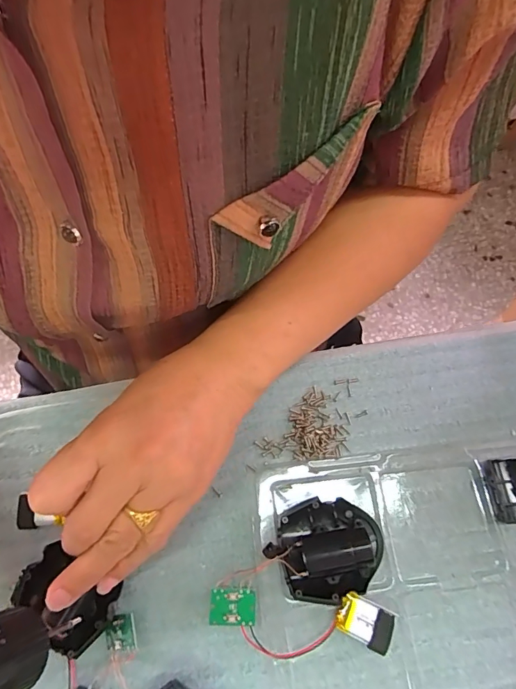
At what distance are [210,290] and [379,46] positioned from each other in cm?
13.1

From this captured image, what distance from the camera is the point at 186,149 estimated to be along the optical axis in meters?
0.17

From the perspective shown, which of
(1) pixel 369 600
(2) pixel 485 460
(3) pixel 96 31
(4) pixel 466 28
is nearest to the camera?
(3) pixel 96 31

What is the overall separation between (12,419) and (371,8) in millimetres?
307

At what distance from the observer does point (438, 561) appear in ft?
0.83

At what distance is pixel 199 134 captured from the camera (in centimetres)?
17.0

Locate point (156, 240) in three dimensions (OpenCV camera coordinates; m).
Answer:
(-0.048, -0.049, 0.202)

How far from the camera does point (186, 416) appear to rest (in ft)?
0.76

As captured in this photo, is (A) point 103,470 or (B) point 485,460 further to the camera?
(B) point 485,460

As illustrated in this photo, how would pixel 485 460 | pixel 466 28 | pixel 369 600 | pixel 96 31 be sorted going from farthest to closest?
pixel 485 460 → pixel 369 600 → pixel 466 28 → pixel 96 31

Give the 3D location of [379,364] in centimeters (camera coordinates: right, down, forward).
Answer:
(8.8, 1.4, 30.7)

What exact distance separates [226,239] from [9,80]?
0.328 feet

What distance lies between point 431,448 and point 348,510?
0.238ft

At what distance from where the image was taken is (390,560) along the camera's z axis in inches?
9.83

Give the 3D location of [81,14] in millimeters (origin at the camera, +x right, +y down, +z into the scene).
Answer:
(-57, -107, 137)

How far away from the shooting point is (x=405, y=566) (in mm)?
252

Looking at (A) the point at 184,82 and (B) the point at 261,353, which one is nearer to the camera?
(A) the point at 184,82

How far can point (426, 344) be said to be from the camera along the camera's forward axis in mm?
310

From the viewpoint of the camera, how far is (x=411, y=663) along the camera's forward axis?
0.769 ft

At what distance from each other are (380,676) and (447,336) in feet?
0.71

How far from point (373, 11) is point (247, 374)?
0.18m

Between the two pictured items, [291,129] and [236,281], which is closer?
[291,129]

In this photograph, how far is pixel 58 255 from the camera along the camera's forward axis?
208mm
